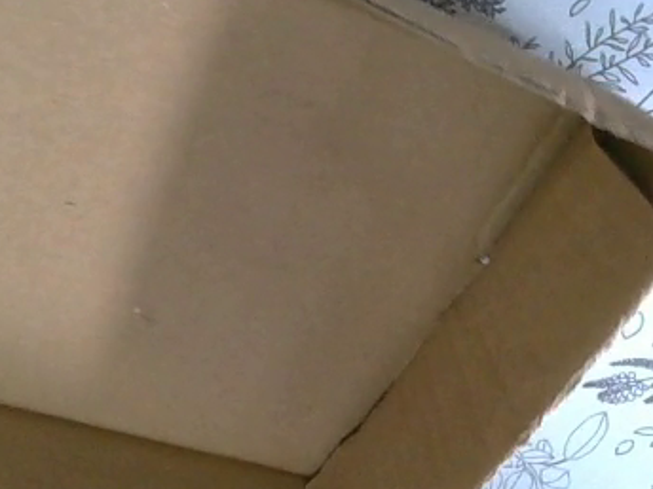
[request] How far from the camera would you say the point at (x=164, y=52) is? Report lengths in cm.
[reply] About 17.0 centimetres
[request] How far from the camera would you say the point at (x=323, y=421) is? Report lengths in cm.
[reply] About 22.8 centimetres
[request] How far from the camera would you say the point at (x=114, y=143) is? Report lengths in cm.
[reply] About 18.1 centimetres
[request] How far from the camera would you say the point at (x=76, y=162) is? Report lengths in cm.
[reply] About 18.4 centimetres
